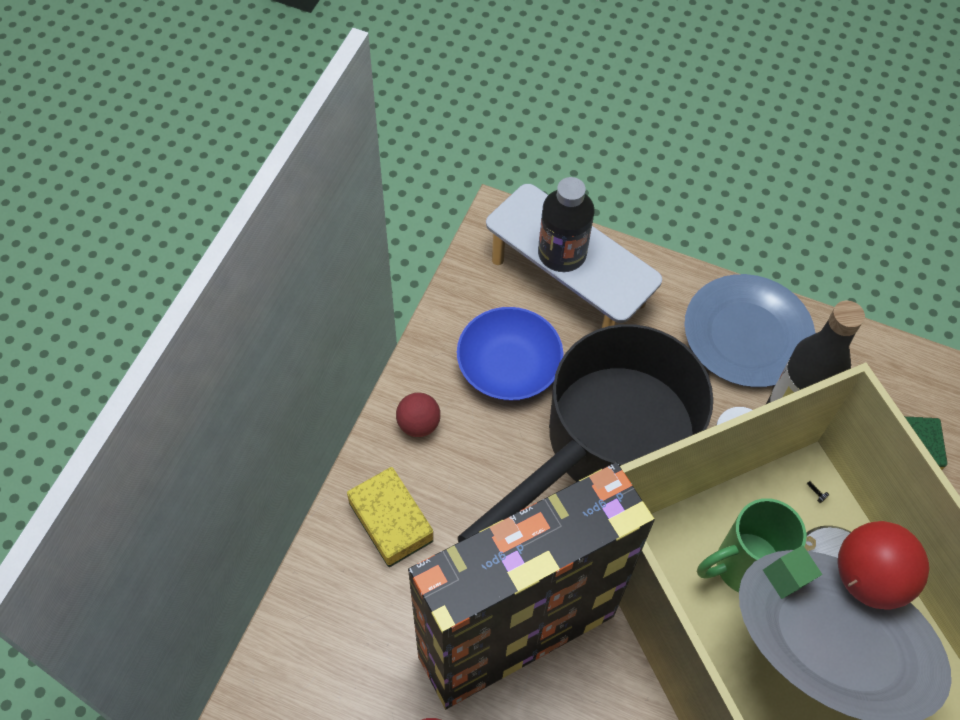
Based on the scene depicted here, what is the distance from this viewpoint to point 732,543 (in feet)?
3.754

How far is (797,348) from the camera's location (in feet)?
3.875

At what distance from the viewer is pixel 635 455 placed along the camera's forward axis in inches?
50.07

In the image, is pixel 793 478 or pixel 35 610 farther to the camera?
pixel 793 478

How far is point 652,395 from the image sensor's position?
1.309 meters

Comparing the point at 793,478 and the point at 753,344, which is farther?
the point at 753,344

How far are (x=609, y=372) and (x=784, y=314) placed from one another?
0.227 m

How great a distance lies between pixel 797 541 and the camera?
114.7cm

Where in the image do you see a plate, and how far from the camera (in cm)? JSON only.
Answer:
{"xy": [846, 645], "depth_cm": 104.4}

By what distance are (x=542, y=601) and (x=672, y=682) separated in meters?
0.218

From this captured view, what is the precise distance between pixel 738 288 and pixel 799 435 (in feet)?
0.725

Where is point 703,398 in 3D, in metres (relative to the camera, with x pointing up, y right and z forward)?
(-0.042, 0.242, 1.237)

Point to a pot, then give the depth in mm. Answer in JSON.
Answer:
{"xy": [614, 408], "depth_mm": 1300}

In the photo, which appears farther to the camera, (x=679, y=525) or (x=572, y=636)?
(x=679, y=525)

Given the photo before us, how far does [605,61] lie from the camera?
241.4 cm

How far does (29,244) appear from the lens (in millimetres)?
2162

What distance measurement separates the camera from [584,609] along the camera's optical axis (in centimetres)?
108.4

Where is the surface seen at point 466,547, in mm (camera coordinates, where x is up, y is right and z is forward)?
(-152, -11, 925)

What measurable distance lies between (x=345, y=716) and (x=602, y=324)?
51.6cm
